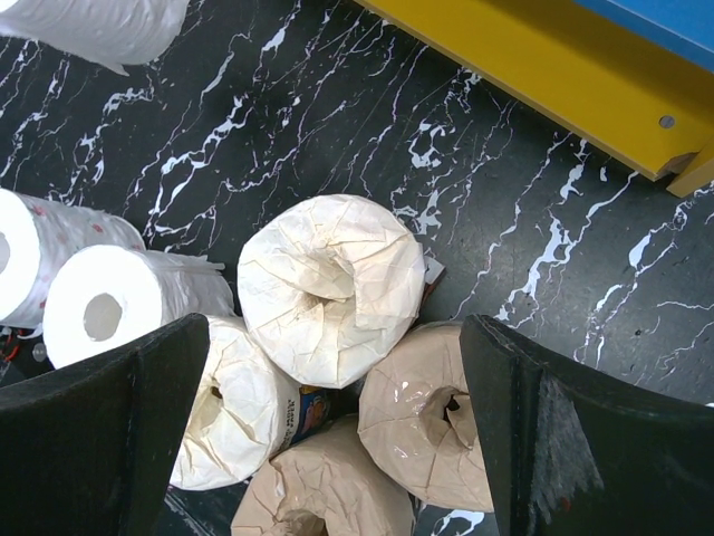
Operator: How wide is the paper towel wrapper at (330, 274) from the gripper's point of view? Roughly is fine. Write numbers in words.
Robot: eleven centimetres
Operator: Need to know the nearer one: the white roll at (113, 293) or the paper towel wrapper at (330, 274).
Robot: the paper towel wrapper
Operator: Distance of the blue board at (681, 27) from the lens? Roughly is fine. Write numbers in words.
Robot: twenty centimetres
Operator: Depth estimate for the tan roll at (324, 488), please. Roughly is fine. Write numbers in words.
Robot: twenty-five centimetres
